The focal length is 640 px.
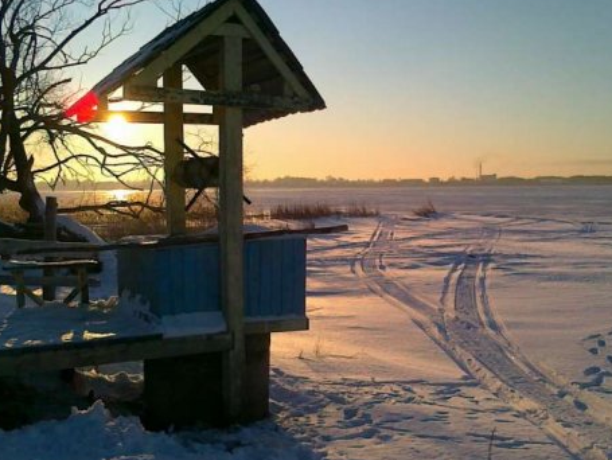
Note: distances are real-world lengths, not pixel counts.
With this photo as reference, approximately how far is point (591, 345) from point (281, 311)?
192 inches

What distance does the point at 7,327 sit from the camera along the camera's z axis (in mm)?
6256

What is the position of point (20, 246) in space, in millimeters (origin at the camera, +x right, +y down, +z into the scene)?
(-3846, 229, 8877)

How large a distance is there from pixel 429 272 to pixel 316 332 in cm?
704

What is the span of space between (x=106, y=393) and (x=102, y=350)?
2.10 metres

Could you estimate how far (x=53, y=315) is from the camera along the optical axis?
6818mm

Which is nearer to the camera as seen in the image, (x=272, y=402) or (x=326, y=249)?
(x=272, y=402)

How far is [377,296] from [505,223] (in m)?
21.3

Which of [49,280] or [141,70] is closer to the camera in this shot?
[141,70]

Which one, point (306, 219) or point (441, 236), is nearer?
point (441, 236)

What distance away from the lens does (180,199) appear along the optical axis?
25.3 feet

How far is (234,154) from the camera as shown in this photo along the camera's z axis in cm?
605

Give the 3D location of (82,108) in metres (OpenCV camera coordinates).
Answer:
(-2.29, -1.25, 6.71)

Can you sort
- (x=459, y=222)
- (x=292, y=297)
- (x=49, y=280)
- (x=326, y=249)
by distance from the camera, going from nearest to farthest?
(x=292, y=297) → (x=49, y=280) → (x=326, y=249) → (x=459, y=222)

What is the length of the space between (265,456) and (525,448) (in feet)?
7.26

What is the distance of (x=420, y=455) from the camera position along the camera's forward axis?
208 inches

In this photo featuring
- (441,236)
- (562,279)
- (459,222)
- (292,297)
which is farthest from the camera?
(459,222)

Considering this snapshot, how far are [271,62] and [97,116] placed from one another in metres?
1.98

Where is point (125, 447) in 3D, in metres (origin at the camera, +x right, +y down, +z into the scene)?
(-1.41, 1.71, 5.10)

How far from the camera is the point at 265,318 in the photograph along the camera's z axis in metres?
6.36

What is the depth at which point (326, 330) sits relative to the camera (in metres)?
10.3

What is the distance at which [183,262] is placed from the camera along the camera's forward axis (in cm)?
609

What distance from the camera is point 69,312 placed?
6.97 meters
